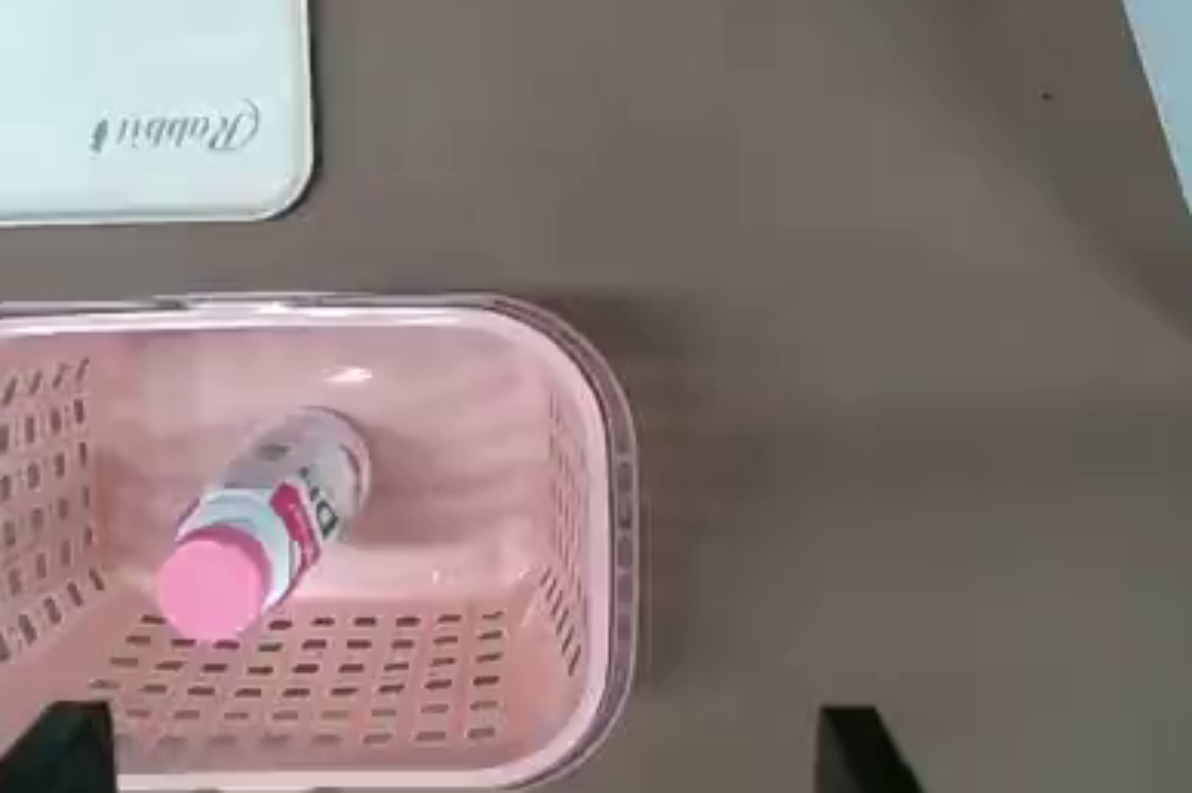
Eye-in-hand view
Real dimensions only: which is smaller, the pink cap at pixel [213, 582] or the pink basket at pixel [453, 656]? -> The pink cap
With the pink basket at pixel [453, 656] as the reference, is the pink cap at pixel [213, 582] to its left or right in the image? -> Left
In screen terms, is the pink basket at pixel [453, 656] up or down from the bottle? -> Down
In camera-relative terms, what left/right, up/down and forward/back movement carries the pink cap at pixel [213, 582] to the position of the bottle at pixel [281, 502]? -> Right 15 millimeters, up 23 millimeters and forward 47 millimeters
